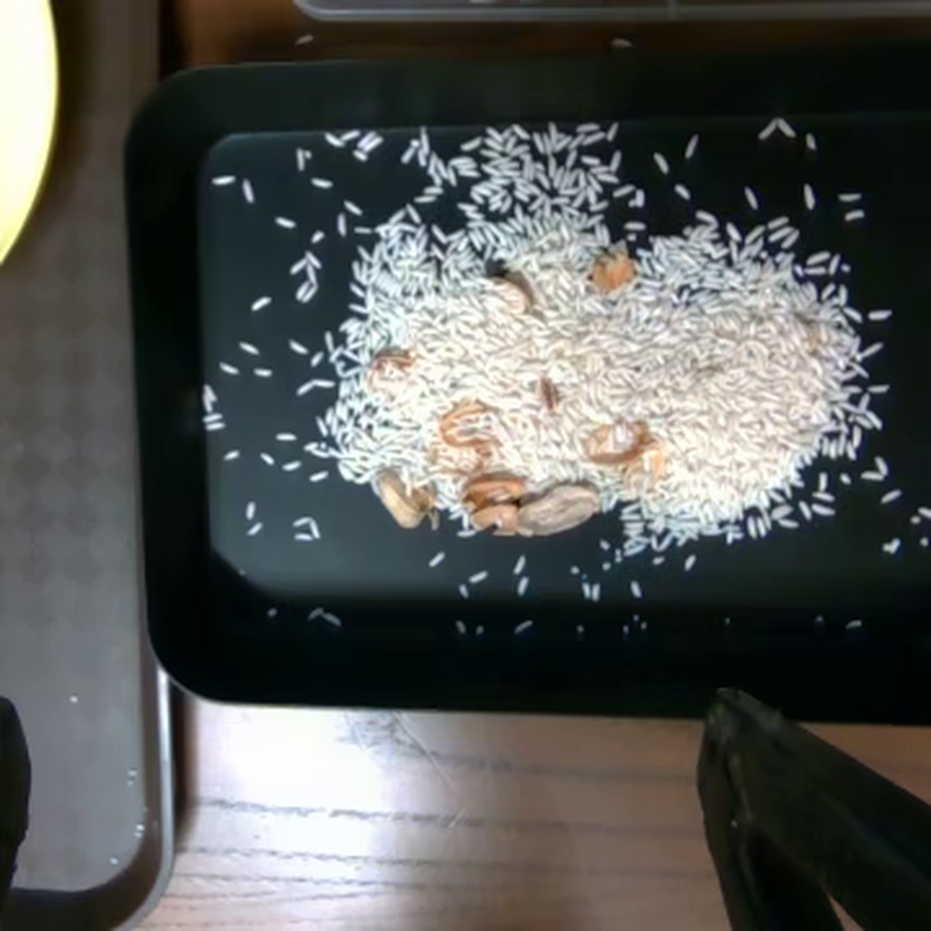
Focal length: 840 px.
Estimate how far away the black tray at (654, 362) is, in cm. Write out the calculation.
Real size ~ 19.7 cm
Opposite edges: (643, 58), (668, 712)
Apparent size = sqrt((668 - 643)**2 + (712 - 58)**2) = 654 px
Depth = focal length * real size / apparent size = 840 * 19.7 / 654 = 25.3 cm
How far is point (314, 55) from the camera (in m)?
0.263
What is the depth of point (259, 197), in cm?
27.2
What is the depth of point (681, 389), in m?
0.266
